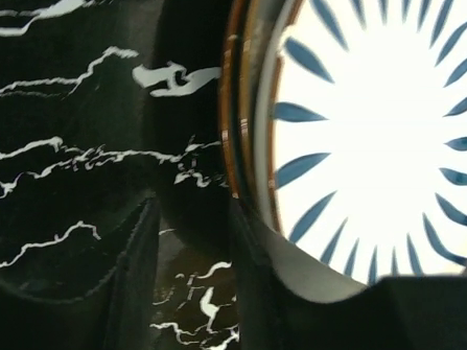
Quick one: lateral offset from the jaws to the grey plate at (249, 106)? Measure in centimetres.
2.1 centimetres to the right

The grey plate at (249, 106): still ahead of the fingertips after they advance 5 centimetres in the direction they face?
no

